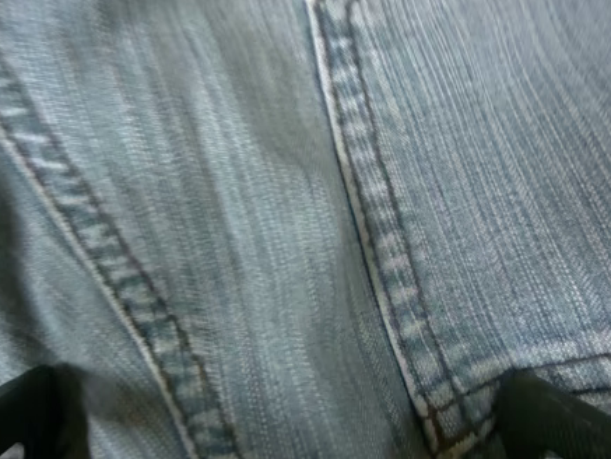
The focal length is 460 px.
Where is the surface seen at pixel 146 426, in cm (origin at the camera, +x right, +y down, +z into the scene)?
(-3.3, 4.1, 9.3)

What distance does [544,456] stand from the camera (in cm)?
8.4

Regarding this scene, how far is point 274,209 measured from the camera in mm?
101

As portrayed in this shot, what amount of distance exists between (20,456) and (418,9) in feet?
0.422

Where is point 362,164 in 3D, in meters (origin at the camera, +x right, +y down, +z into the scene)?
(0.013, -0.015, 0.105)

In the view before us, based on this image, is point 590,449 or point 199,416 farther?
point 199,416

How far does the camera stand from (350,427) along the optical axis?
0.092 m

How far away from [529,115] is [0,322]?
0.128 m

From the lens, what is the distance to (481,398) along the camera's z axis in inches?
3.69

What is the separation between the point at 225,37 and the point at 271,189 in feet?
0.143

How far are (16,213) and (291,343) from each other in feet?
0.236

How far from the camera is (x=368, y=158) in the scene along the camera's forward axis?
106 mm

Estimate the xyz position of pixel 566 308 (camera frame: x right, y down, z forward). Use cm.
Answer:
(5.5, 1.7, 9.7)

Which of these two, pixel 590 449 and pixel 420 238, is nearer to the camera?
pixel 590 449

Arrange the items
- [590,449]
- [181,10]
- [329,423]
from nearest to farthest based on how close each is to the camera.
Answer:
[590,449], [329,423], [181,10]

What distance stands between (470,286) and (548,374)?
0.023 m

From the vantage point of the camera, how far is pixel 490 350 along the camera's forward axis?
96mm

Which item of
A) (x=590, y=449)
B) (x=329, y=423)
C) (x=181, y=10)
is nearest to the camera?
(x=590, y=449)

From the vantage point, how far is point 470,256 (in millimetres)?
100

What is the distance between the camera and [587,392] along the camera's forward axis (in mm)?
93

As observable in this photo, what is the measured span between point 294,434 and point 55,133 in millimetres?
89

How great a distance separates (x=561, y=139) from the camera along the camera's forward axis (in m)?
0.104

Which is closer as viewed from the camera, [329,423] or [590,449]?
[590,449]
